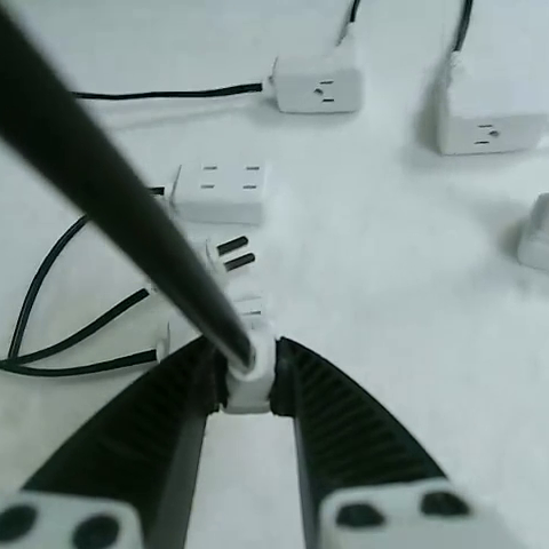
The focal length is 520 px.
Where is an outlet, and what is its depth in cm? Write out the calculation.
Location: (213, 191)
Edge pixels: (173, 190), (264, 193)
Size in the image = √((264 - 173)² + (193 - 190)²) = 91 px
Actual size ≈ 4.6 cm
Depth = focal length × actual size / size in the image = 520 × 4.6 / 91 = 26.3 cm
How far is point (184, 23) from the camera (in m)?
0.352
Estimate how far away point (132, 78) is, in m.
0.335
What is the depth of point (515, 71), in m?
0.288
